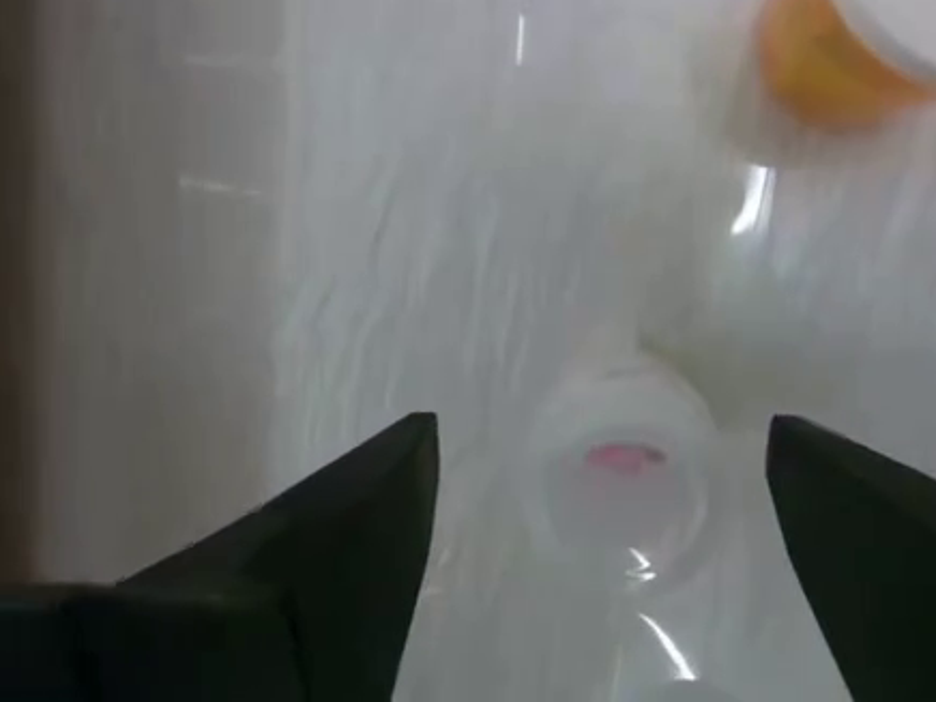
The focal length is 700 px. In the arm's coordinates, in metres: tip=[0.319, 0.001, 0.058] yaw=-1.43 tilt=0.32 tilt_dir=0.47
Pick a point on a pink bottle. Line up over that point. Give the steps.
Pink bottle: pixel (615, 464)
Going straight down, the gripper lands at: (613, 381)
Gap right in the picture ≈ 0.001 m
Gap up in the picture ≈ -0.022 m
Picture right, in the arm's axes = (cos(yaw), sin(yaw)) = (cos(-1.43), sin(-1.43)) = (0.140, -0.990)
Picture up, in the arm's axes = (-sin(yaw), cos(yaw)) = (0.990, 0.140)
Move = gap right × picture right + gap up × picture up = 0.001 × (0.140, -0.990) + (-0.022) × (0.990, 0.140) = (-0.022, -0.004) m
New position = tip + move = (0.319, 0.001) + (-0.022, -0.004) = (0.297, -0.003) m
Distance to move = √((-0.022)² + (-0.004)²) = 0.022 m
Lined up before the move (within 0.02 m)? 0.022 ≥ 0.02, so no
